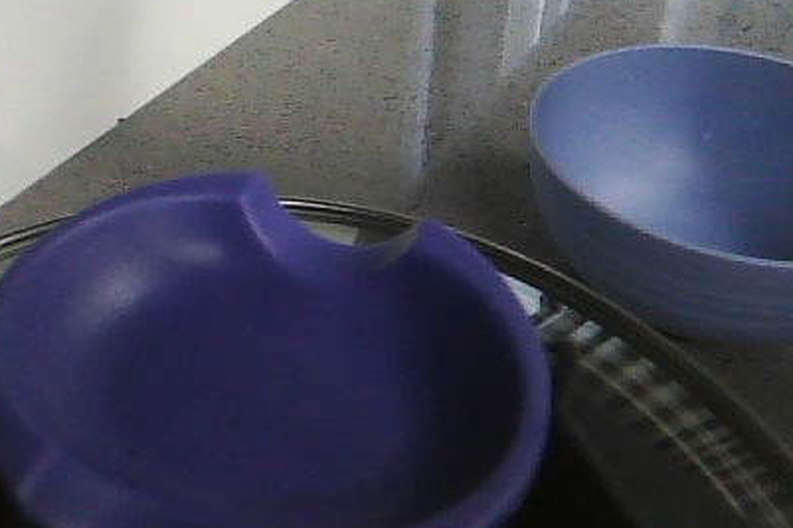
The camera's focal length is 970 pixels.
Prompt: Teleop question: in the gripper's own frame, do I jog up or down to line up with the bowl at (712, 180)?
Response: In the gripper's frame, pointing straight at the bowl at (712, 180) requires the gripper to move down.

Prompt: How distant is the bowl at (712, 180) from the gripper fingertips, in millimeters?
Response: From the end effector fingertips to the bowl at (712, 180) it is 391 mm.

